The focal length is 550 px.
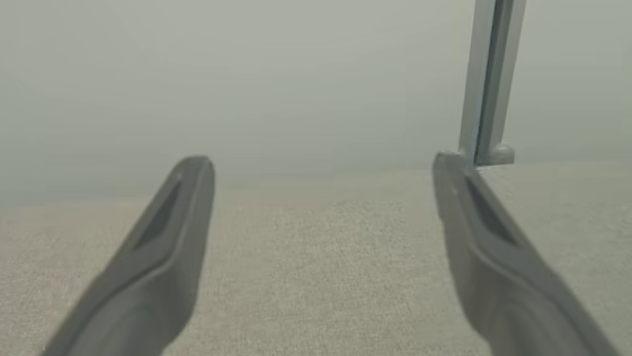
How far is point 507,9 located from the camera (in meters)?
0.73

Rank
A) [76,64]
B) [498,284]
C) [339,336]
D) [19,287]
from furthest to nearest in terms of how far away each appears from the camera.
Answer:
[76,64], [19,287], [339,336], [498,284]

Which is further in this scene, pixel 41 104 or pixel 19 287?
pixel 41 104

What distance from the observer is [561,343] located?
0.07 meters

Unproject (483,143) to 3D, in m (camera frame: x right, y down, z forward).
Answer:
(0.256, -0.053, 0.828)

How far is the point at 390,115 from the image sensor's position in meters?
0.77

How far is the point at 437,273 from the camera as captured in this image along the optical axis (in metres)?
0.36

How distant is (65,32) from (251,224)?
1.297 feet

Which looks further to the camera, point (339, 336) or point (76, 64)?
point (76, 64)

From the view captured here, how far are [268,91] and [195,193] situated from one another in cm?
64.0

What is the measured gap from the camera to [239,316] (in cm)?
32.9

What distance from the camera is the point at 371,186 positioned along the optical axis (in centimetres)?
46.6

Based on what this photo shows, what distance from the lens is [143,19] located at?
65.5 cm

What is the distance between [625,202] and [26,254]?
454 mm

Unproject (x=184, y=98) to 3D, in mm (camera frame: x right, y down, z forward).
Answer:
(-168, -103, 707)

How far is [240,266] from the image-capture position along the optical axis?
373 mm

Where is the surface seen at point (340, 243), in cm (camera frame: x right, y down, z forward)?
(1.8, 4.6, 39.3)

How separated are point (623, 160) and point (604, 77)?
0.35 meters

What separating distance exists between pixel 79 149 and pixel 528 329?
726 millimetres

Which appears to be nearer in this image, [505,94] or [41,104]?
[41,104]

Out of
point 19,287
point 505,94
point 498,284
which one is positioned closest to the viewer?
point 498,284

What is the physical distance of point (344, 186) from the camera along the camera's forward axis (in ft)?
1.53

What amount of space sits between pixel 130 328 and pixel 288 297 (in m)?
0.27
